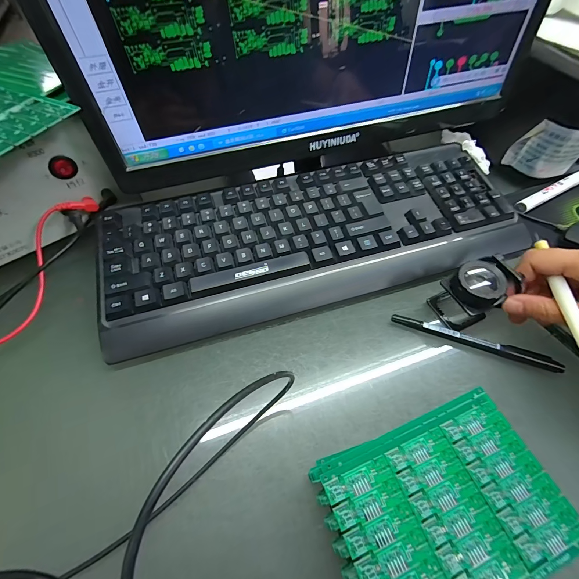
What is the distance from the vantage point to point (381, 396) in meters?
0.244

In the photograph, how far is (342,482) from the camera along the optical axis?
0.181m

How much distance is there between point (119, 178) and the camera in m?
0.277

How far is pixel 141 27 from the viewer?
0.692 feet

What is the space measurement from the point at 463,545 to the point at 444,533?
1.0cm

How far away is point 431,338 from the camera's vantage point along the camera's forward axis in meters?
0.269

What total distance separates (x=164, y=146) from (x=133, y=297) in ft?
0.463

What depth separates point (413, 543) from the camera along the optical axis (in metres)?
0.166

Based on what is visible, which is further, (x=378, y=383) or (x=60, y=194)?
(x=60, y=194)

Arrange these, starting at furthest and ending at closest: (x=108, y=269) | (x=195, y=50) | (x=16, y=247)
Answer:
(x=16, y=247)
(x=108, y=269)
(x=195, y=50)

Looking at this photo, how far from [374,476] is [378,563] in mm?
40

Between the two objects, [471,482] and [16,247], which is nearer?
[471,482]

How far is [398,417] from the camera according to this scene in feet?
0.770

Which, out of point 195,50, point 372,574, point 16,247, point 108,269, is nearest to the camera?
point 372,574

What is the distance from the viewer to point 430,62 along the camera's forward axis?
11.44 inches

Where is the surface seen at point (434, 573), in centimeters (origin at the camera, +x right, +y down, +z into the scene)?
(7.8, 15.4, 15.9)

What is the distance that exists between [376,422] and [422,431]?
0.042 meters

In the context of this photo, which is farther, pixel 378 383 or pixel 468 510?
pixel 378 383

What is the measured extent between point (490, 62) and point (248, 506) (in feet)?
1.545

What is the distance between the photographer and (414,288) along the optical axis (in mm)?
302

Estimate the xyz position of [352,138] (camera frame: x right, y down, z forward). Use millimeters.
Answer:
(68, -163, 316)

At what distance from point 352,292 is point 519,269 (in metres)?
0.141

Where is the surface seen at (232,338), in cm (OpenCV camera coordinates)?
(-5.3, 4.5, 27.2)
